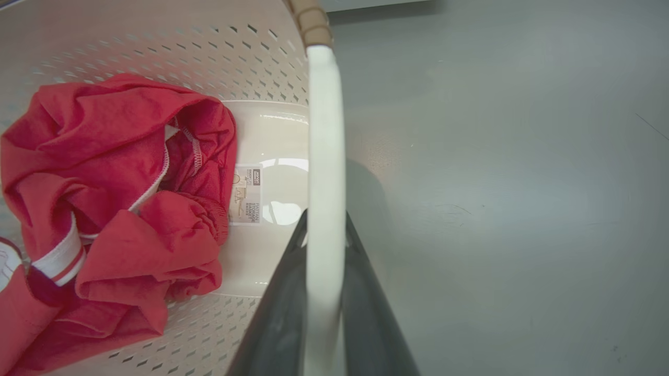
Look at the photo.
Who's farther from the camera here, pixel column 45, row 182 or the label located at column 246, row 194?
the label located at column 246, row 194
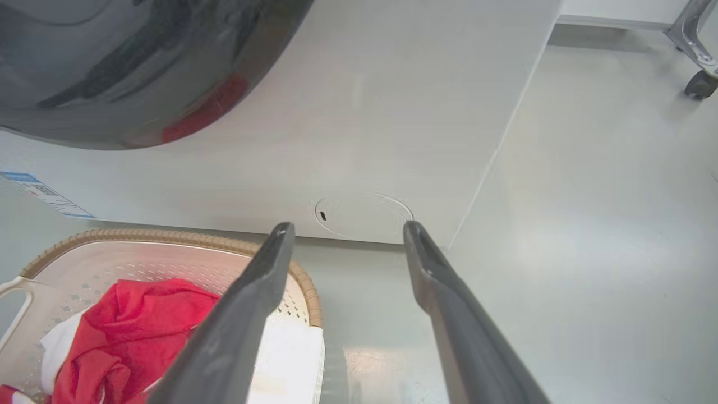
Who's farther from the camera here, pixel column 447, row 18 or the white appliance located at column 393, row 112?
the white appliance located at column 393, row 112
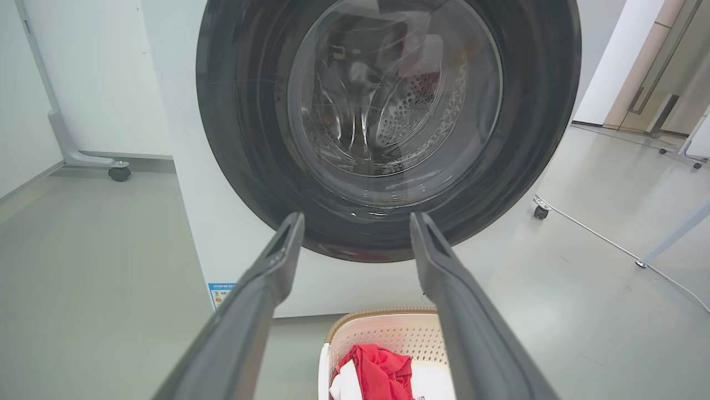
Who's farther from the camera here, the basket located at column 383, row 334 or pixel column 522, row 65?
the basket located at column 383, row 334
